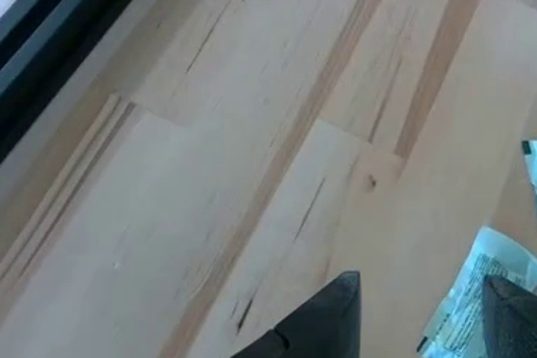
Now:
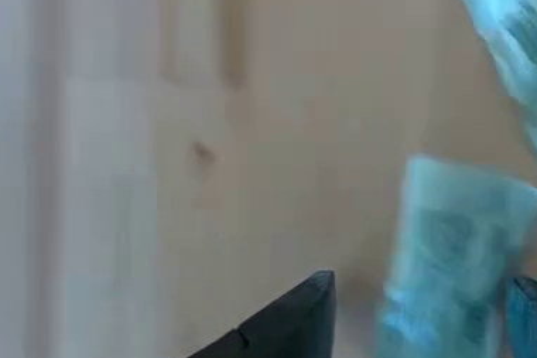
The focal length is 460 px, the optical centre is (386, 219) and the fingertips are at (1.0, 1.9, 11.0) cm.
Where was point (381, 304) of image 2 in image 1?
[444, 298]
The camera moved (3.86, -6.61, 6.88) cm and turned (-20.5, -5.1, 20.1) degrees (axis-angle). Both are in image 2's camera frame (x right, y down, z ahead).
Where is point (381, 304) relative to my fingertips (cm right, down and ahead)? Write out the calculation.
In image 1: (444, 298)
Lens distortion: small
Without the rotation = (444, 298) rotated by (20.5, 5.1, -20.1) degrees = (482, 102)
Disparity in y = 102 - 304 = -202 px
Pixels from centre = 102 - 219 = -117 px
Depth = (focal length * move down - pixels from centre * move ahead) / disparity = (460 * (-6.61) - (-117) * 6.88) / (-202) = (-3040.6 - (-804.96)) / (-202) = -2235.64 / (-202) = 11.1 cm
Right of the camera = (x - centre x) * depth / focal length = (381 - 386) * 11.1 / 460 = -0.1 cm
Down from the camera = (y - centre y) * depth / focal length = (304 - 219) * 11.1 / 460 = 2.1 cm
From the fingertips = (right, down, depth) - fingertips = (-0.1, 2.1, 11.1) - (1.0, 1.9, 11.0) = (-1.1, 0.2, 0.1) cm
Is that point where the fingertips would close? yes
